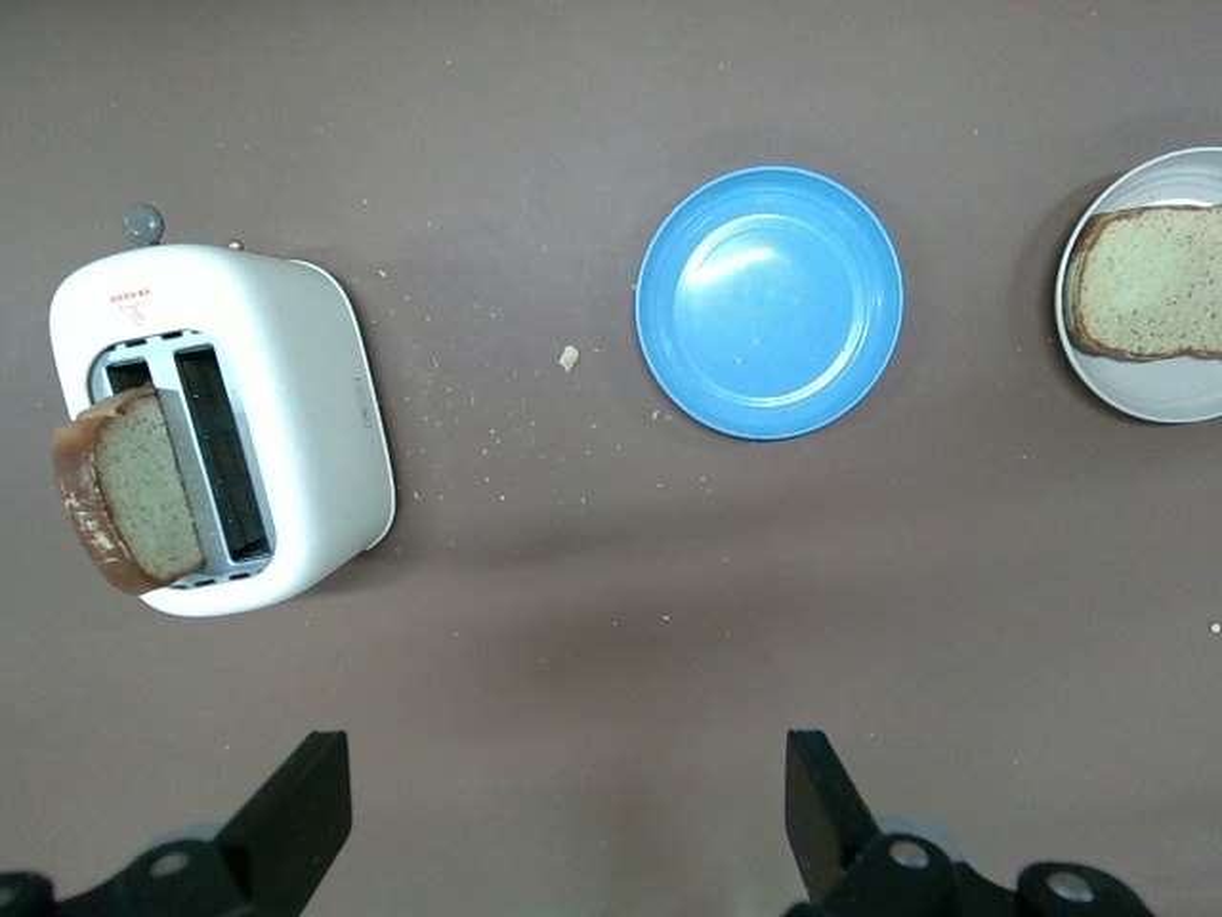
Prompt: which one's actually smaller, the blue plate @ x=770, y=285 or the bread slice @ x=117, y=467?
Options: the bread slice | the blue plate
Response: the bread slice

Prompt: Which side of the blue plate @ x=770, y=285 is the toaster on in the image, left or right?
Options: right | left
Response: left

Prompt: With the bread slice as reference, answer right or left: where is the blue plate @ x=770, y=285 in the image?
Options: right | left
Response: right

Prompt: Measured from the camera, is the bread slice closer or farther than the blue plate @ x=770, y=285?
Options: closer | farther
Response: closer

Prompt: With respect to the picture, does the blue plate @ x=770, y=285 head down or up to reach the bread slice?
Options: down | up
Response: down

